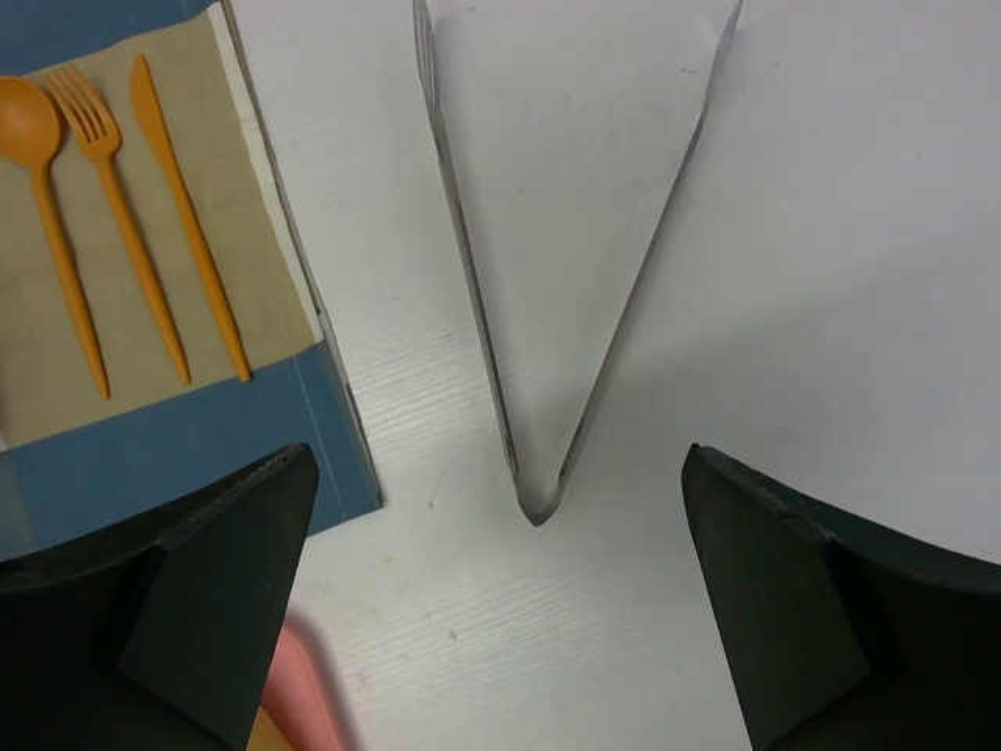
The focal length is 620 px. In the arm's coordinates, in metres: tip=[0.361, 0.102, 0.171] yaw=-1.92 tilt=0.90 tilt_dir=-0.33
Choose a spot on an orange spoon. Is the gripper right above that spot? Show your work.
Orange spoon: at (39, 188)
Going straight down, the gripper lands at: (510, 427)
Error right in the image ≈ -0.254 m
Error up in the image ≈ 0.130 m
Image right, in the arm's axes = (cos(yaw), sin(yaw)) = (cos(-1.92), sin(-1.92)) = (-0.342, -0.940)
Image up, in the arm's axes = (-sin(yaw), cos(yaw)) = (0.940, -0.342)
Move = error right * image right + error up * image up = -0.254 * (-0.342, -0.940) + 0.130 * (0.940, -0.342) = (0.209, 0.194) m
Target = tip + move = (0.361, 0.102) + (0.209, 0.194) = (0.570, 0.296) m
Length of the move = sqrt(0.209^2 + 0.194^2) = 0.285 m
Lined up (within 0.02 m)? 0.285 >= 0.02, so no
